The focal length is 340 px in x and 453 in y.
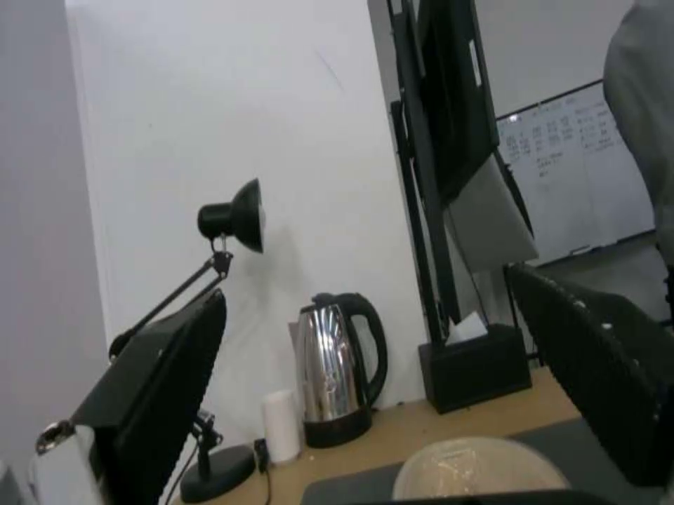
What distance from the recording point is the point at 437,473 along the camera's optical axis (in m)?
0.382

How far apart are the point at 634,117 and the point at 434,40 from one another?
2.349 ft

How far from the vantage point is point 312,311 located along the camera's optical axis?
73.3 cm

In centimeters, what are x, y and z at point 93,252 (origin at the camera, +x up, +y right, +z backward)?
(1.1, -67.4, -92.8)

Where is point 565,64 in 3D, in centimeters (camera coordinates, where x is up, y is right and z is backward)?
(115.1, 180.6, -269.6)

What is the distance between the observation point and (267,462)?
686mm

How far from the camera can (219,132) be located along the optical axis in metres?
0.907

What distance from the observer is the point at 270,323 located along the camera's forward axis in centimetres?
86.9

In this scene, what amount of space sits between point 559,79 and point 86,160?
3.147 metres

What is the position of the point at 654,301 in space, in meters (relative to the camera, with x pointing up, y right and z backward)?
(-0.252, 2.382, -2.563)

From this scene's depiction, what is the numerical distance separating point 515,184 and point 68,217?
6.166ft

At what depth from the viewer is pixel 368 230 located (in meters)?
0.843

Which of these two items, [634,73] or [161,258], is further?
[634,73]

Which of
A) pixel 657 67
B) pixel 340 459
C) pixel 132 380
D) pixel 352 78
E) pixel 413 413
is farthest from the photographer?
pixel 657 67

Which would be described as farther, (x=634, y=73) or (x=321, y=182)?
(x=634, y=73)

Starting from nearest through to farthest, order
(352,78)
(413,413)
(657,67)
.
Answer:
1. (413,413)
2. (352,78)
3. (657,67)

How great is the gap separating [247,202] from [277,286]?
0.803ft

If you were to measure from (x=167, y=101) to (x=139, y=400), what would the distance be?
101.0cm

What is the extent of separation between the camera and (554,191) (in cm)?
246.3

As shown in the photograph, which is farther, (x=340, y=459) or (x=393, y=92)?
(x=393, y=92)

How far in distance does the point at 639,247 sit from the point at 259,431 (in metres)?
3.044

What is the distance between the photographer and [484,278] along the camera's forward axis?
9.088 ft

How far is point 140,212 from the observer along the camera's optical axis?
93.0cm
